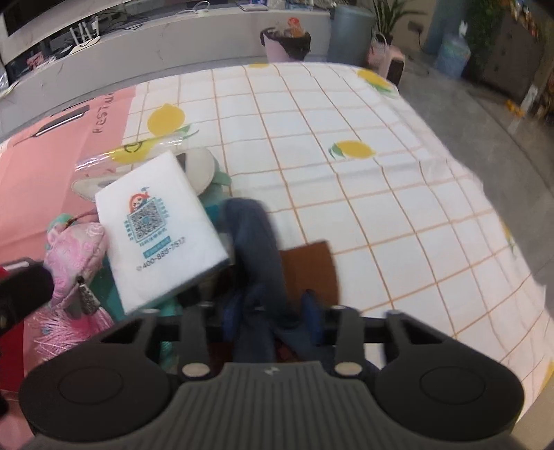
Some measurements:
Prompt: For this image, is point (470, 136) less than 20 inches away from the camera?
Response: No

Prompt: Tell me which of the table near (346, 114) and point (310, 218) sits nearer to the lens. Answer in a sentence.
Response: Of the table near (346, 114) and point (310, 218), the shallower in depth is point (310, 218).

Prompt: What's the distance to point (277, 19) from the camera position? Tell me briefly.
Response: The photo places point (277, 19) at a depth of 41.8 inches.

Prompt: Find the real distance, not the image one, between the table near (346, 114) and point (447, 394). Answer in a sentence.
Response: The distance of the table near (346, 114) from point (447, 394) is about 11.8 inches.

Prompt: camera to point (68, 249) distance pls
Answer in a sentence.
Response: From the viewpoint of this photo, point (68, 249) is 4.6 inches away.

Prompt: Does point (332, 149) fall at a range of less than 24 inches from the camera?
Response: Yes

